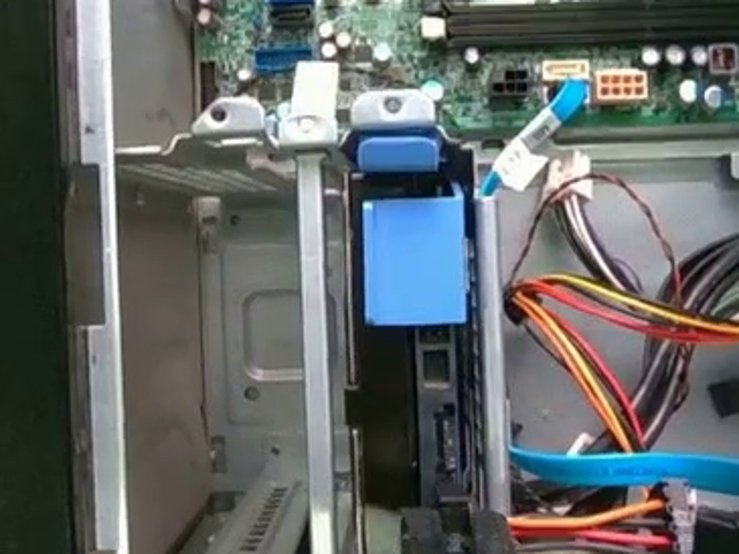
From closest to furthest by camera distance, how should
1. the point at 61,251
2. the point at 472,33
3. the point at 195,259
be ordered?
the point at 61,251, the point at 472,33, the point at 195,259

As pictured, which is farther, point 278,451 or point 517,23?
point 278,451

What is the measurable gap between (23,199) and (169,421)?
13.0 centimetres

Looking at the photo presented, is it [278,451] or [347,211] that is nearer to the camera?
[347,211]

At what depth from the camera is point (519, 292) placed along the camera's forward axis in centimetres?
28.2

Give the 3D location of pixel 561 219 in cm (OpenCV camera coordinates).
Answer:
(7.3, -2.2, 30.1)

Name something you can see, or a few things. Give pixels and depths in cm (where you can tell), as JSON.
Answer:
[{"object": "cables", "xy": [648, 506]}, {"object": "disk", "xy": [409, 413], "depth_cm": 17.4}]

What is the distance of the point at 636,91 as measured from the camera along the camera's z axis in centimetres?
29.7

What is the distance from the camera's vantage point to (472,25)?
0.30m

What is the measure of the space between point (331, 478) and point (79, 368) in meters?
0.06

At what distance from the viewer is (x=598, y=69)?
29.9 cm

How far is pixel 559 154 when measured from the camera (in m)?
0.31

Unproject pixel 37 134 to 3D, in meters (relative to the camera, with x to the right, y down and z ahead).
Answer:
(-0.064, -0.027, 0.155)

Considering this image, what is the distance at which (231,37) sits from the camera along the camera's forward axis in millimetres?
309

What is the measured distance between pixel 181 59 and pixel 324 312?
0.17 metres

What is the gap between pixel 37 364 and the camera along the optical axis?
0.16m

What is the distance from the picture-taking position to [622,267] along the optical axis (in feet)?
0.93

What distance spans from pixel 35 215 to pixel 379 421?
8.1 centimetres
